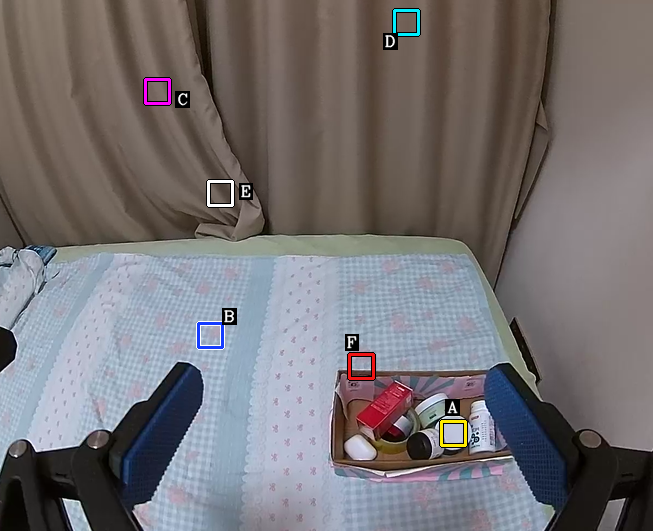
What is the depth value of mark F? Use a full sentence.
The camera sees mark F at a depth of 65.8cm.

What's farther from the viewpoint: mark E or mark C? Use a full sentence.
Given mark E and mark C, the farther one from the lens is mark E.

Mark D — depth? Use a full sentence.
Along the camera's viewing axis, mark D is 64.6cm out.

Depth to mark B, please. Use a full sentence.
Mark B appears at a camera distance of 73.0cm.

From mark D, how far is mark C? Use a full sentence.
The estimated distance from mark C to mark D is 67.5cm.

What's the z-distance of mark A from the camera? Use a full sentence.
The depth of mark A is 47.8cm.

